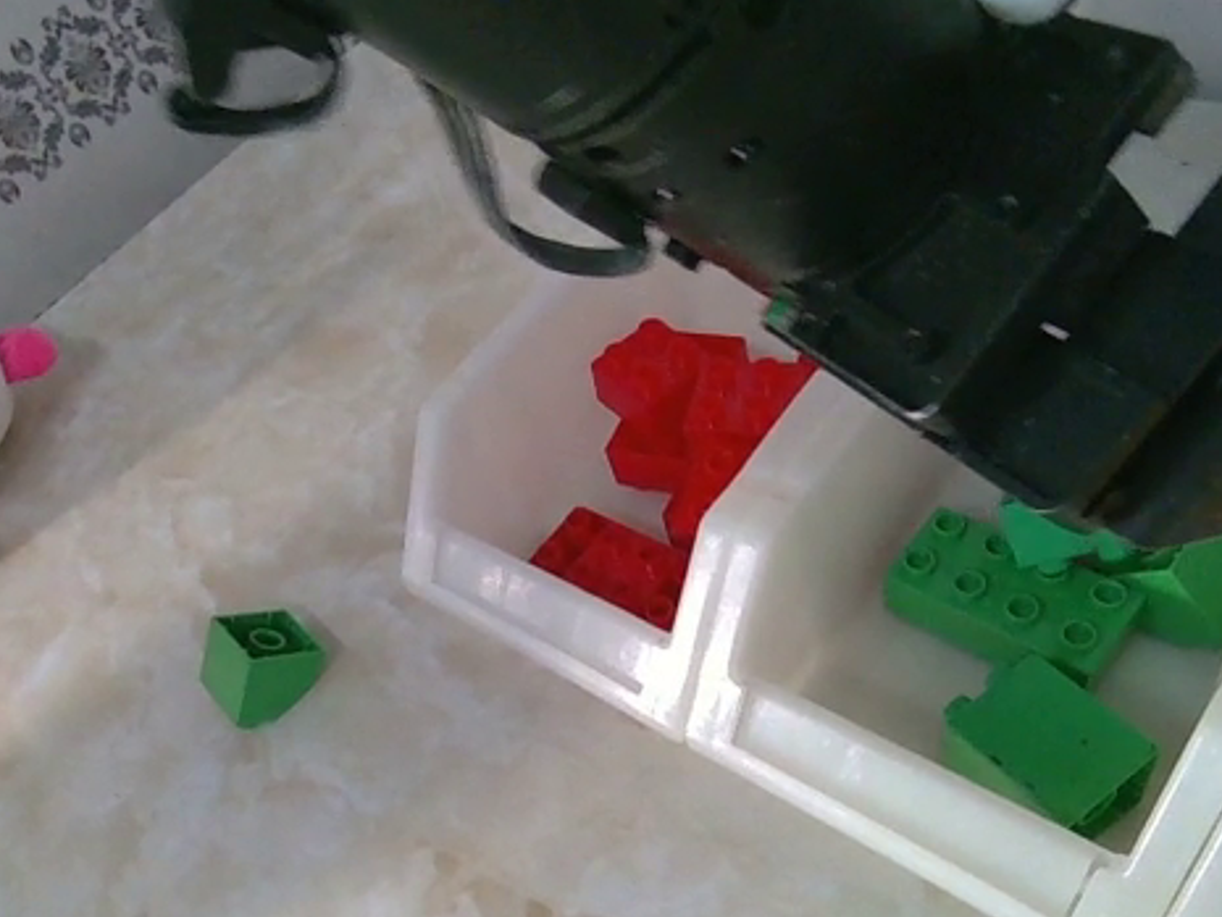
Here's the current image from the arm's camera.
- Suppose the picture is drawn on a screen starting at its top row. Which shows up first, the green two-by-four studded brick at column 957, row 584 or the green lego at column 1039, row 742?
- the green two-by-four studded brick
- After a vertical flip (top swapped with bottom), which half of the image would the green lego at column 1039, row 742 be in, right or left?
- right
